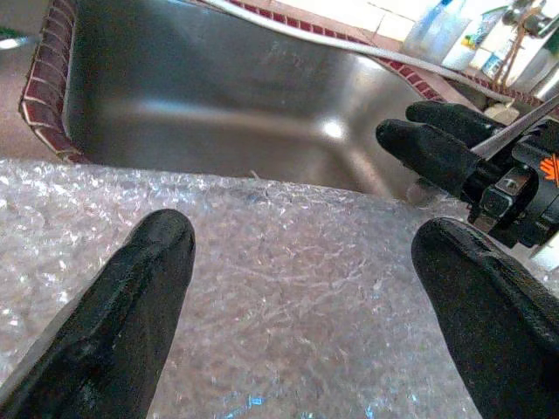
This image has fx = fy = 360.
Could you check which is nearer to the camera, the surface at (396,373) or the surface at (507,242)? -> the surface at (396,373)
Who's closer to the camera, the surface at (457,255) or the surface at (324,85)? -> the surface at (457,255)
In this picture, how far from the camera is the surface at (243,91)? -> about 475mm
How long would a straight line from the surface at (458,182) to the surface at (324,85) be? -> about 369mm
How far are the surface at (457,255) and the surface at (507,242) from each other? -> about 121mm
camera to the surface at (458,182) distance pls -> about 182mm
